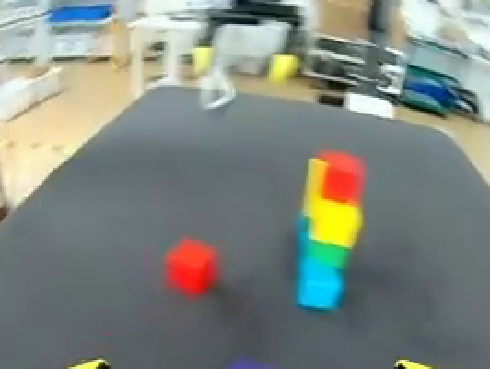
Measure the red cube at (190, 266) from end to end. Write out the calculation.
True size ~ 4.8 cm
Endpoints: (190, 238), (190, 294)
Size in the image = 294 - 238 = 56 px
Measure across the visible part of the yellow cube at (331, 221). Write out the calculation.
True size ~ 4.3 cm
Endpoints: (309, 216), (360, 228)
Size in the image = sqrt((360 - 309)**2 + (228 - 216)**2) = 52 px
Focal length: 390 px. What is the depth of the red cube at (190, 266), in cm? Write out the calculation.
Depth = focal length * true size / size in the image = 390 * 4.8 / 56 = 33.4 cm
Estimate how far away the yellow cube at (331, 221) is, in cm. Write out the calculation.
Depth = focal length * true size / size in the image = 390 * 4.3 / 52 = 32.2 cm
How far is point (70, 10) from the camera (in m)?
3.936
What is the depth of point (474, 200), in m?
0.543
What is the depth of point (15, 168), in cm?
208.7
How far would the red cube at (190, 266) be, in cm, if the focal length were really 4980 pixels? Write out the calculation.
Depth = focal length * true size / size in the image = 4980 * 4.8 / 56 = 426.9 cm
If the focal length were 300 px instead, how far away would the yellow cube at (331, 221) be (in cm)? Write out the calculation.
Depth = focal length * true size / size in the image = 300 * 4.3 / 52 = 24.8 cm
